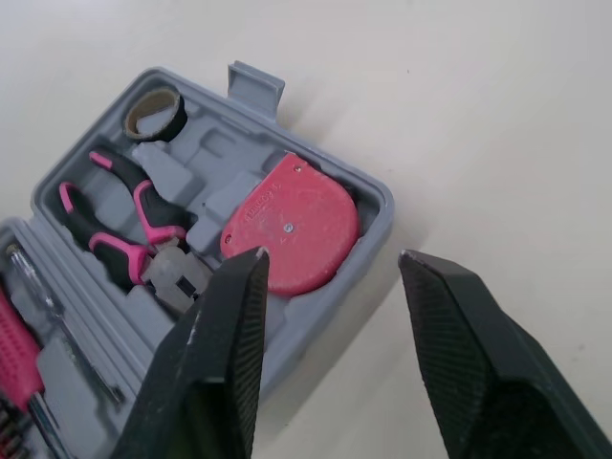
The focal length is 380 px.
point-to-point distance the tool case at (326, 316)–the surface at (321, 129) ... 10 cm.
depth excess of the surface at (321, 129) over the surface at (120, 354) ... 3 cm.
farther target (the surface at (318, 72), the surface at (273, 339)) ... The surface at (318, 72).
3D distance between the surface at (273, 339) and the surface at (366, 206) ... 7 cm.
